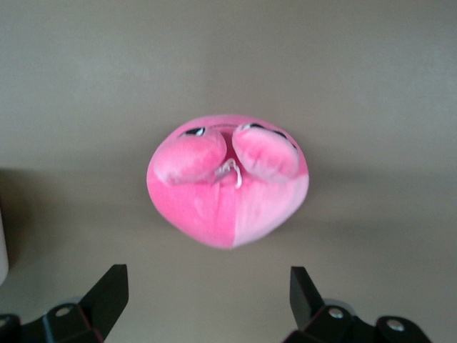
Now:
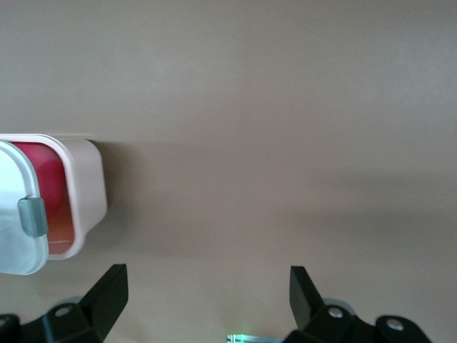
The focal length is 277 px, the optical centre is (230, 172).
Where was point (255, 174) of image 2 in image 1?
hidden
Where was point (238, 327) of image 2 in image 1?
out of view
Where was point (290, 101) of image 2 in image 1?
[275, 127]
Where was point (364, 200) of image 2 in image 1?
[376, 269]
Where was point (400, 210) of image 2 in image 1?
[426, 284]
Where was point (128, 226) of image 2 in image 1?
[41, 294]
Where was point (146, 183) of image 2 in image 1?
[67, 235]
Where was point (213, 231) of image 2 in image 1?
[163, 304]
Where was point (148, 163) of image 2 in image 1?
[69, 207]
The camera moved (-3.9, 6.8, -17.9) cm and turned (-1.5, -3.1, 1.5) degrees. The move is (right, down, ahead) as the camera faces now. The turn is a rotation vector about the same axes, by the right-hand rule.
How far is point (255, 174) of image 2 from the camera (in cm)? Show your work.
Match in image 1: hidden, so can't triangulate
Estimated depth: about 58.7 cm
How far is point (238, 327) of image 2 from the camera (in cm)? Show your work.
Match in image 1: out of view, so can't triangulate
Estimated depth: about 67.9 cm
